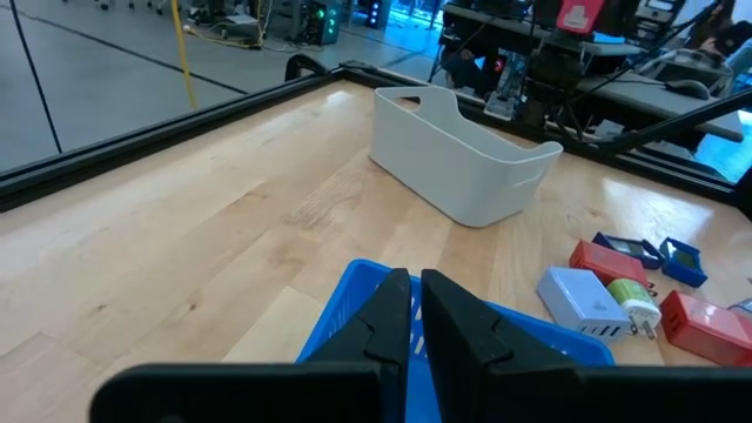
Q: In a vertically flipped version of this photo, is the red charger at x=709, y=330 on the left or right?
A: right
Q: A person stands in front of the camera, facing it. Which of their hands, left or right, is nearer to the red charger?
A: left
